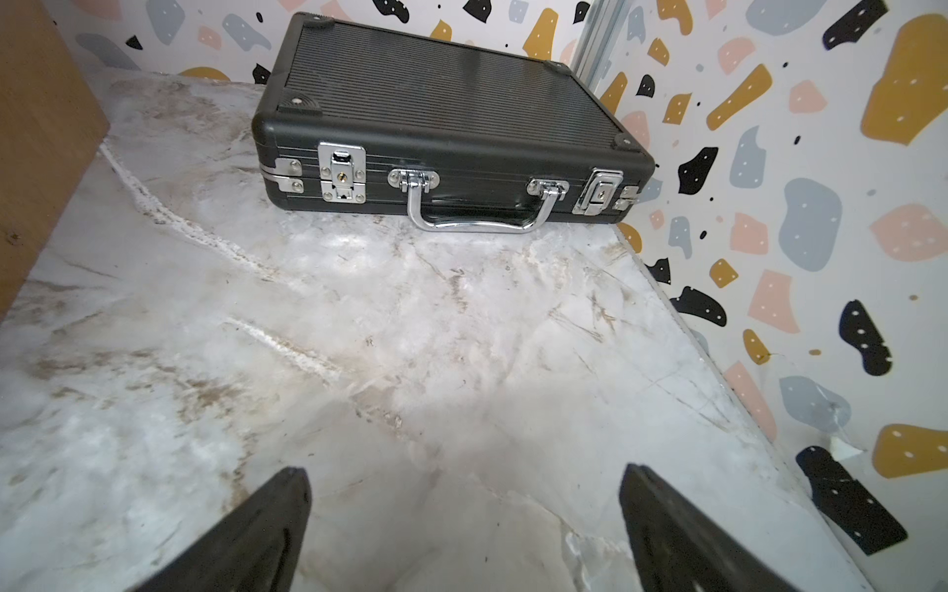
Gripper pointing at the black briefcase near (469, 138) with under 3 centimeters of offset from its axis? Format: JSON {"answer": false}
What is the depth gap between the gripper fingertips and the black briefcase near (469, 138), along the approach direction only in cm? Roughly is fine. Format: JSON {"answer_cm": 19}
